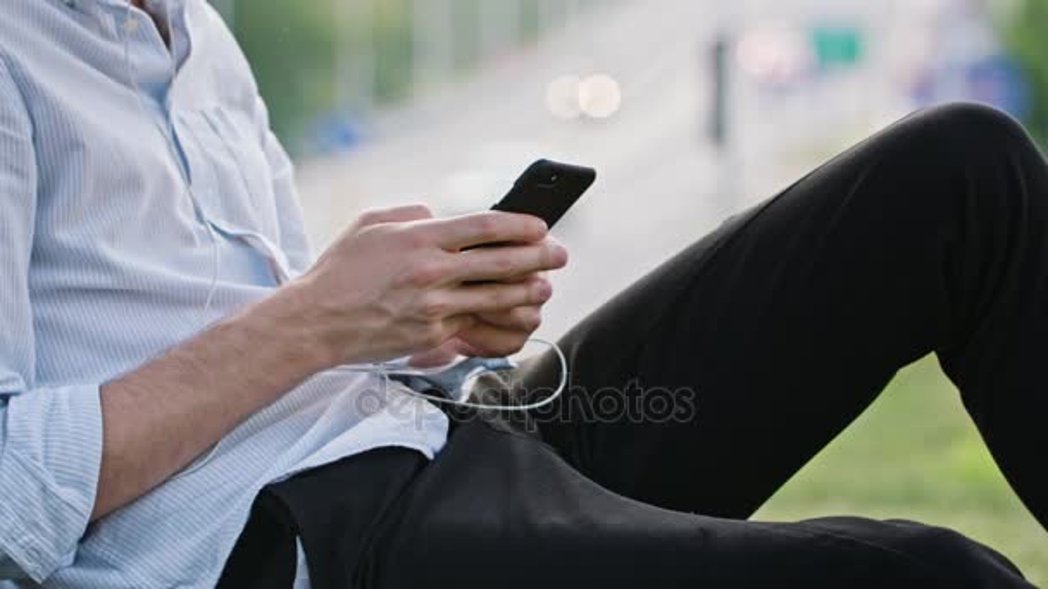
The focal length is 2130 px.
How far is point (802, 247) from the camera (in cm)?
142.5
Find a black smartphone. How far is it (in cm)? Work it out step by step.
Position in the image: (547, 190)
Edges: (492, 209), (595, 173)
Apparent span = √((595 - 492)² + (209 - 173)²) = 109 px
True span ≈ 7.3 cm
Depth = focal length × true span / apparent span = 2130 × 7.3 / 109 = 142.7 cm
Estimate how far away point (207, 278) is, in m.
1.44
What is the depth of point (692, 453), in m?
1.46
